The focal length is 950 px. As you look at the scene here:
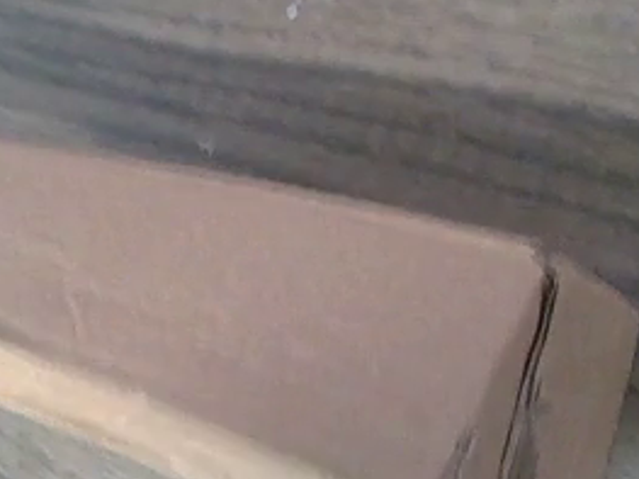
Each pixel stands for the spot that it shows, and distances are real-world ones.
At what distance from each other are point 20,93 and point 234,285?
20.3 centimetres

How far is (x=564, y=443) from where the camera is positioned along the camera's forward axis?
0.549 ft

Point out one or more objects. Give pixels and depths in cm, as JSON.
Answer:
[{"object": "paper box", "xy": [154, 322], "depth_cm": 14.8}]

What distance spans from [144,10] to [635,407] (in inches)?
7.68

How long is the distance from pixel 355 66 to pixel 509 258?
0.140m

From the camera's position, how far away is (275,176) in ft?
0.908

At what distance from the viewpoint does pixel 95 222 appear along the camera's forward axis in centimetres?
17.0

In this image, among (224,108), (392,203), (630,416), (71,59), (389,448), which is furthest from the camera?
(71,59)

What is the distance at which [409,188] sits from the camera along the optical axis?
0.848ft

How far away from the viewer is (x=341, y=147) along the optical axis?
27.0 centimetres

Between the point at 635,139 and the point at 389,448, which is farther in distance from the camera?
the point at 635,139

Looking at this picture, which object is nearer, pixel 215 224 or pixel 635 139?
pixel 215 224

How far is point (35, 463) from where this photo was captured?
0.947 feet

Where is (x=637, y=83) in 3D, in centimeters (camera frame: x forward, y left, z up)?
(23.9, -8.0, 3.9)

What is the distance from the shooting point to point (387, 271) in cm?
14.8

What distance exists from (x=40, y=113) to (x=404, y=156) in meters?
0.132

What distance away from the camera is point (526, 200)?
244 mm

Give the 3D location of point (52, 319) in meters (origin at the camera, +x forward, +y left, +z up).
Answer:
(0.152, 0.043, -0.013)
